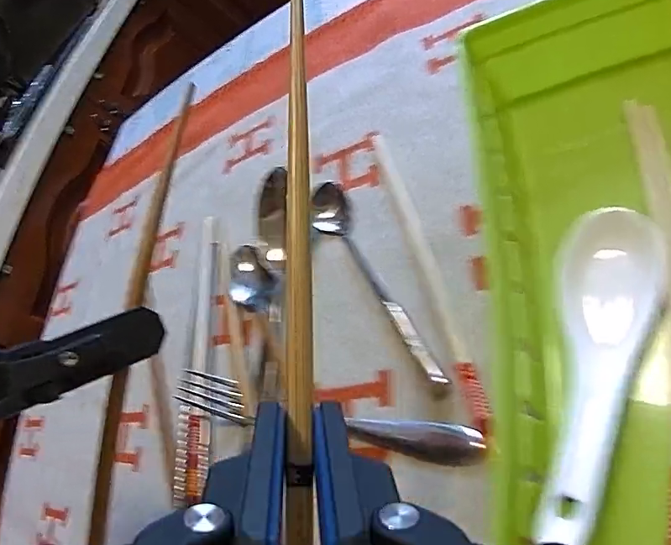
Now find how far the spot at (557,123) is from the spot at (659,189). I need it in cm. Digits only.
=> 6.6
I want to know how far the spot at (557,123) is from the camera. I need it in cm. Digits only.
=> 21.7
Does the spot at (659,189) fall at a range of less than 8 cm from the camera?
=> No
